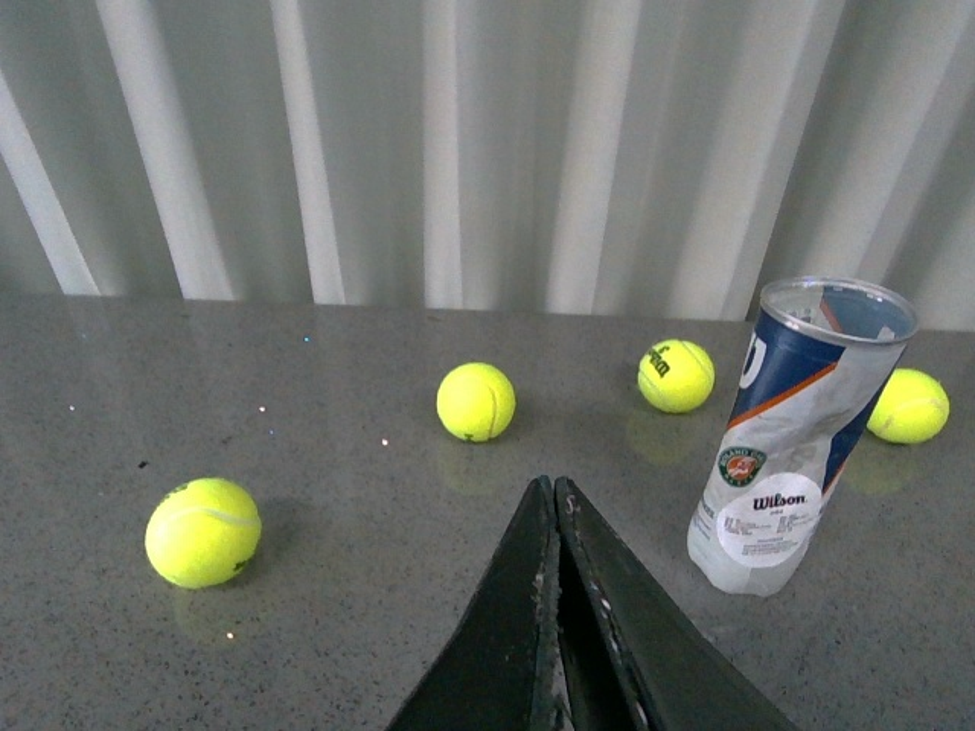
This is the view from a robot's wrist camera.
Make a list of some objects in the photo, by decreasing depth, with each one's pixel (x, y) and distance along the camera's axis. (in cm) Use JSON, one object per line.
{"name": "yellow tennis ball", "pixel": [675, 375], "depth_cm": 53.9}
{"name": "yellow tennis ball", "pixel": [913, 407], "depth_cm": 52.3}
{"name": "yellow tennis ball", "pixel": [476, 401], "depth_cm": 49.5}
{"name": "yellow tennis ball", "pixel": [203, 532], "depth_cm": 36.0}
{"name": "tennis ball can", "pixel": [821, 352], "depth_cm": 29.2}

